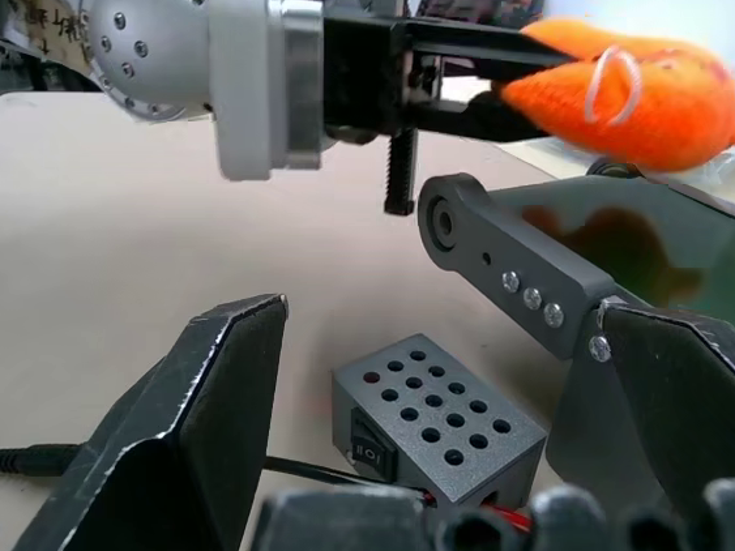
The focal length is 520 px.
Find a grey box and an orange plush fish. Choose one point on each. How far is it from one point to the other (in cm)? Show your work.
Grey box: pixel (436, 426), depth ≈ 15.4 cm
Orange plush fish: pixel (627, 85), depth ≈ 14.4 cm
Offset across the image ≈ 11.2 cm
Depth offset = 15.4 - 14.4 = 1.0 cm
Total distance = √(offset across the image² + depth offset²) = √(11.2² + 1.0²) = 11.2 cm
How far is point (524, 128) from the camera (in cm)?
17.5
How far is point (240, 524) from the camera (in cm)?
7.2
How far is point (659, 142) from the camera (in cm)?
14.8
